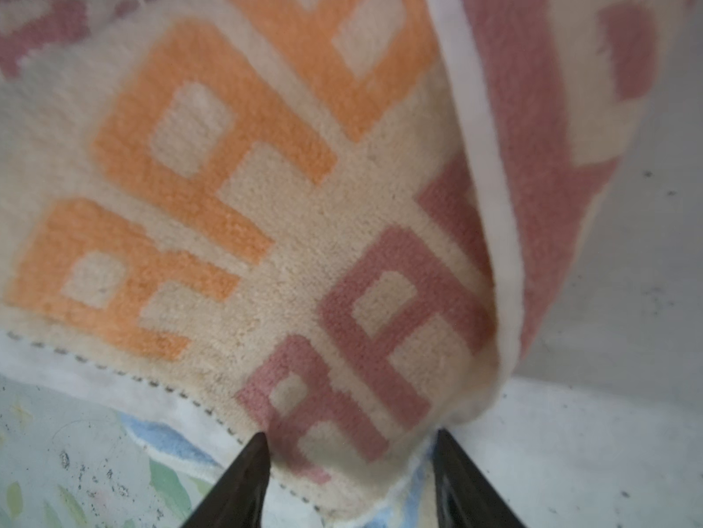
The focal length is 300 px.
I want to know how far the spot at (211, 33) is from the camera. Tell me briefly. -> Roughly 6.4 centimeters from the viewpoint.
Depth to the spot at (645, 401), please. Tell me briefly. -> Close to 9.5 centimeters.
The spot at (422, 438) or the spot at (114, 452): which one is nearer the camera? Tell me briefly. -> The closer one is the spot at (422, 438).
How far away from the viewer does the spot at (665, 408) sit? Tell me briefly. -> Estimated at 9.3 centimeters.
Which lies at the greater depth: the spot at (277, 390) or the spot at (119, 139)? Tell me briefly. -> The spot at (277, 390) is the farther one.
In three-dimensional space, how far apart are the spot at (211, 33) and the spot at (645, 401)? Tell me briefly. -> That's roughly 15.6 centimeters.
